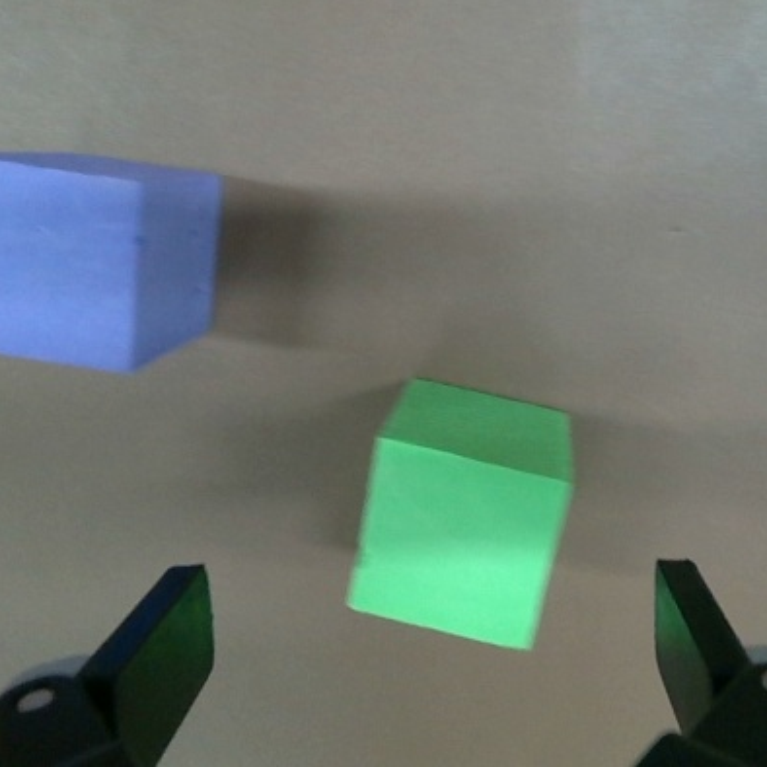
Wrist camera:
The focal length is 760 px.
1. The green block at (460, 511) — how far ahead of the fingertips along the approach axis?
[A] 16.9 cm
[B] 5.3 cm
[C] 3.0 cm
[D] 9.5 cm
B
